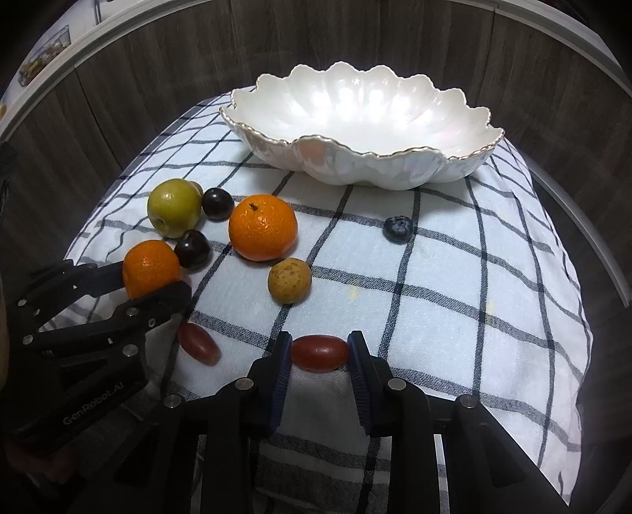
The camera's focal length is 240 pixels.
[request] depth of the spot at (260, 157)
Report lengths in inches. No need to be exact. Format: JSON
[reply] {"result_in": 7}
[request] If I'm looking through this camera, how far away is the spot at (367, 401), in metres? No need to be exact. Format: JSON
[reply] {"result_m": 0.08}
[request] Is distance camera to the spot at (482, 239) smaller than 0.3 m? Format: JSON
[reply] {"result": true}
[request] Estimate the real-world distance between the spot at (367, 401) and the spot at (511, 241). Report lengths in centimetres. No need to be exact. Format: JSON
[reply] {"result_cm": 19}
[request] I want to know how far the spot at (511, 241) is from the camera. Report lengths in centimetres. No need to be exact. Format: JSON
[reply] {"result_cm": 16}
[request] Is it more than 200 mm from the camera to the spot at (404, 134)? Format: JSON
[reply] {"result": true}
